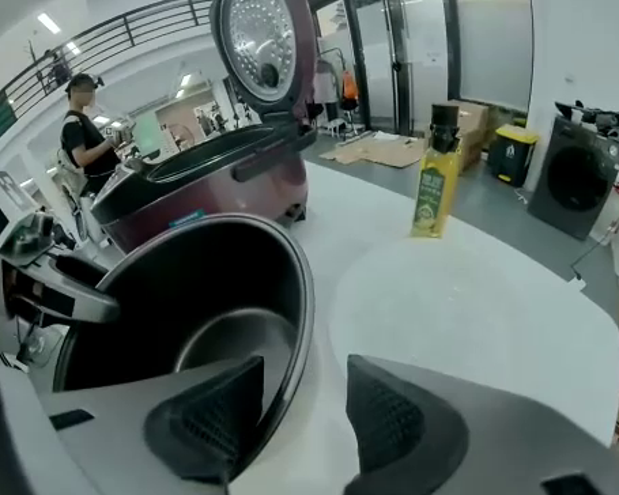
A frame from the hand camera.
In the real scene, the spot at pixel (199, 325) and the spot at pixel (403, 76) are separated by three thousand six hundred twenty-five millimetres, point to point.
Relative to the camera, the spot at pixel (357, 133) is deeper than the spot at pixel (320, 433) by three thousand eighty-nine millimetres.
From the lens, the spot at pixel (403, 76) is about two thousand three hundred twenty-five millimetres away.
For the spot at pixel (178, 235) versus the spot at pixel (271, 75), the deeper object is the spot at pixel (271, 75).
